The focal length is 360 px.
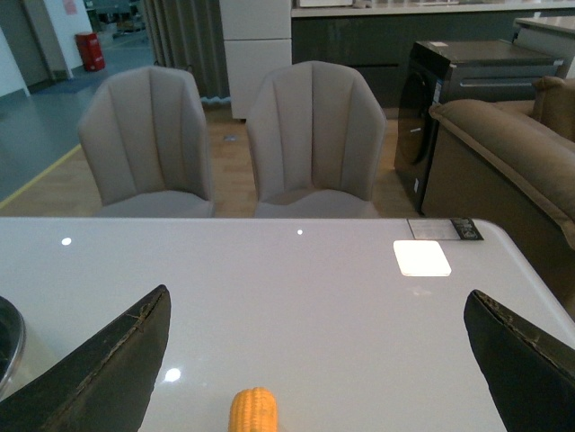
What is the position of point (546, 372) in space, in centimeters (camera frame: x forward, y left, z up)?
(7.2, -5.3, -3.1)

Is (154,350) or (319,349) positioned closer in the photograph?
(154,350)

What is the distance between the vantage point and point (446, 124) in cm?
158.0

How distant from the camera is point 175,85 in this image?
1178 millimetres

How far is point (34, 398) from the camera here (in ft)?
0.201

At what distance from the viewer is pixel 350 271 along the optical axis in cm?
64.3

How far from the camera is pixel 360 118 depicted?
3.790ft

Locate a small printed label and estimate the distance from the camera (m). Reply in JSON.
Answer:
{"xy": [445, 229], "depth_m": 0.737}

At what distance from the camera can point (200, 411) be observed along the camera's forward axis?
42.1 cm

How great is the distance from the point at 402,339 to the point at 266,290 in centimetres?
22.9

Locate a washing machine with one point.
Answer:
(467, 80)

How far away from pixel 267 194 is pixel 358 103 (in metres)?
0.456

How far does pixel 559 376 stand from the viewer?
0.069m

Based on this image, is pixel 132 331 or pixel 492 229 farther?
pixel 492 229

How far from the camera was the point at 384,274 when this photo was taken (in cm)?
63.6

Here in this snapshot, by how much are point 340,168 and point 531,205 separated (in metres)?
0.612

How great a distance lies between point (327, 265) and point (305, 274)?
0.048 meters

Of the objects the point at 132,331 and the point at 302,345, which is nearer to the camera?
the point at 132,331

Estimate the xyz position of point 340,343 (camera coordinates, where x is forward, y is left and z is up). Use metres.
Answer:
(0.513, -0.076, -0.177)

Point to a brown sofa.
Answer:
(513, 143)
